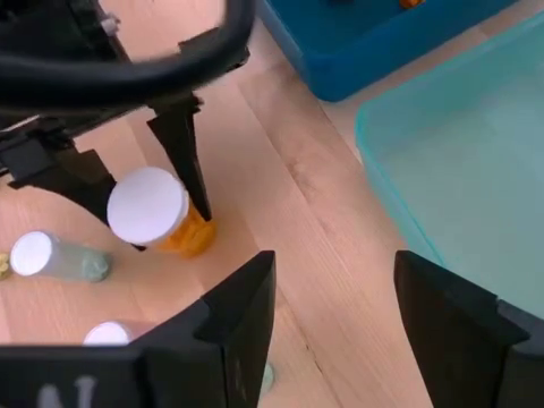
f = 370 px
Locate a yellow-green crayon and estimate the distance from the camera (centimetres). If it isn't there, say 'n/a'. n/a
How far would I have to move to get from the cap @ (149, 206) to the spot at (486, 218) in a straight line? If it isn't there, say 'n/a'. roughly 20.8 centimeters
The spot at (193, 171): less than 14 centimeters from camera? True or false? false
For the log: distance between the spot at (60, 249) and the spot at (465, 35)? roughly 31.6 centimeters
